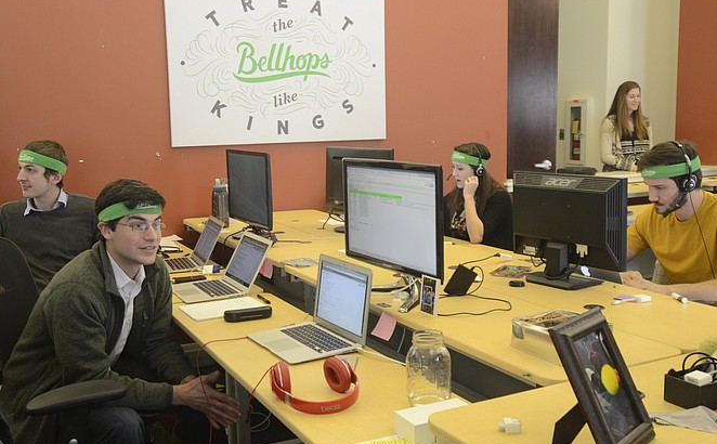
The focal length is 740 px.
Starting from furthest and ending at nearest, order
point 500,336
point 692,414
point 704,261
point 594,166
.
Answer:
point 594,166 > point 704,261 > point 500,336 > point 692,414

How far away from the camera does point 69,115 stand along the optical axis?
4.32 metres

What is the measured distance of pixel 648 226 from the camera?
324 centimetres

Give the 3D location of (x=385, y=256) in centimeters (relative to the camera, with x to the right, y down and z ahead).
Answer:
(9, 12, 260)

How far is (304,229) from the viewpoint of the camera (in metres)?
4.33

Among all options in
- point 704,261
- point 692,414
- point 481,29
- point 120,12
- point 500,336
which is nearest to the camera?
point 692,414

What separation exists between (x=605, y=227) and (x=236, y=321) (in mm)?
1379

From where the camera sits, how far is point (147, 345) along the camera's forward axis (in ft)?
8.76

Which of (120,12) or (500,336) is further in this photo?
(120,12)

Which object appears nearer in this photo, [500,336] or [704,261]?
[500,336]

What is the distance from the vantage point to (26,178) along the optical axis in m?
3.62

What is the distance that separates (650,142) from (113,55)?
4.62 metres

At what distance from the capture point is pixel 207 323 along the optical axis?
2673 mm

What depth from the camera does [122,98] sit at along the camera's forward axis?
4.45 m

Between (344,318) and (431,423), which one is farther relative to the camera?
(344,318)

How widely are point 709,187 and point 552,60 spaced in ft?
5.72

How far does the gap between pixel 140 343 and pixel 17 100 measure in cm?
223

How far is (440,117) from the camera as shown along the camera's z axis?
5.46m

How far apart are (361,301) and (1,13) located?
119 inches

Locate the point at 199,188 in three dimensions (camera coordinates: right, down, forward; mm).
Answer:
(-1015, -211, 4734)

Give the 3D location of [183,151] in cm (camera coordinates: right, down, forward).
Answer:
(-110, -45, 466)

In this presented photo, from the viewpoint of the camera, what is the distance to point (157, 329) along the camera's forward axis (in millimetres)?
2664

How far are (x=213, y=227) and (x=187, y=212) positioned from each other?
1.08m
